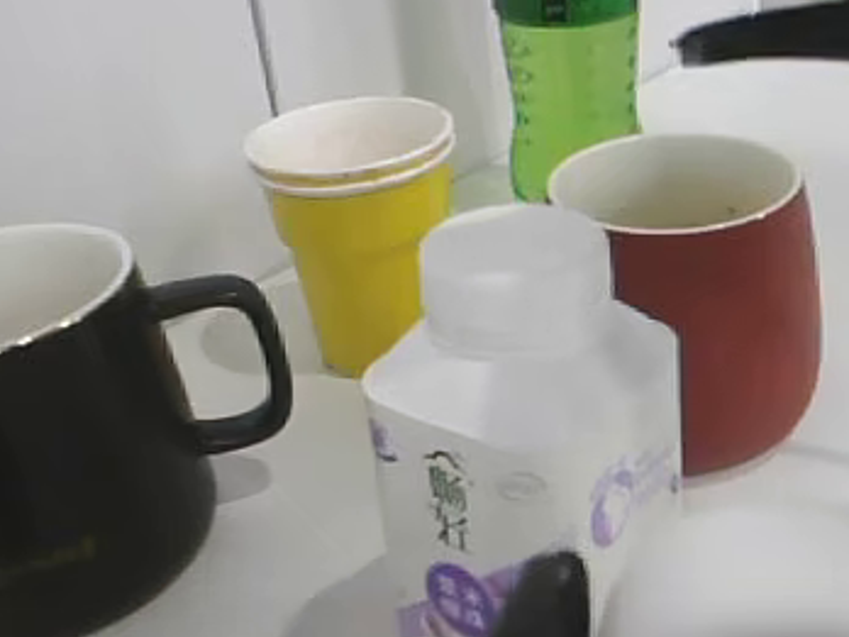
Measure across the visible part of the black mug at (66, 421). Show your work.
Actual size ≈ 11.9 cm
Edge pixels: (9, 228), (124, 617)
Apparent size = √((124 − 9)² + (617 − 228)²) = 406 px
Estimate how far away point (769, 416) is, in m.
0.36
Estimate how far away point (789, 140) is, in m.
0.60
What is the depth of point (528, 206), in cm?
25.8
